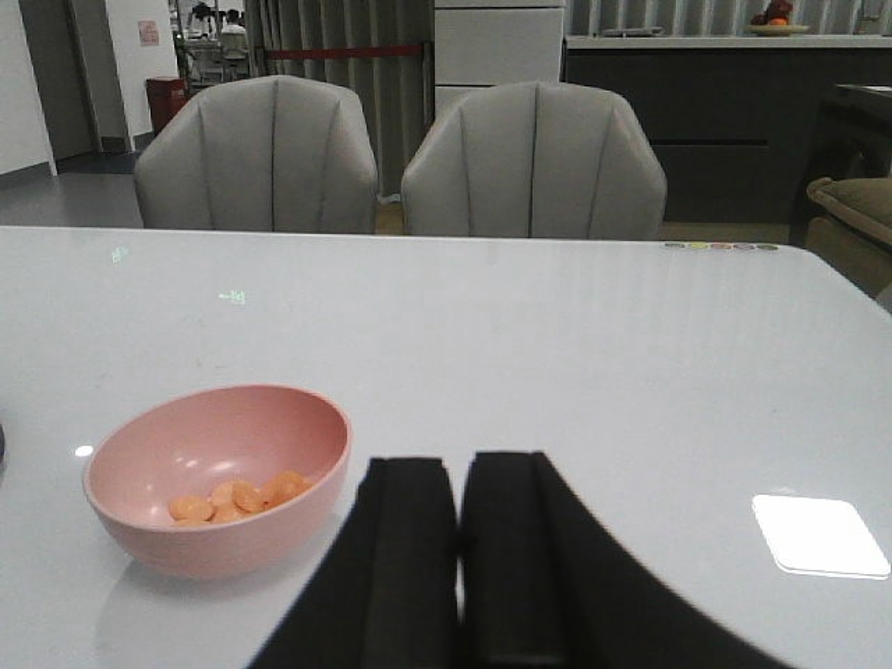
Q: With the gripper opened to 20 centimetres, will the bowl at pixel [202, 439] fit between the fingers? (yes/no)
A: yes
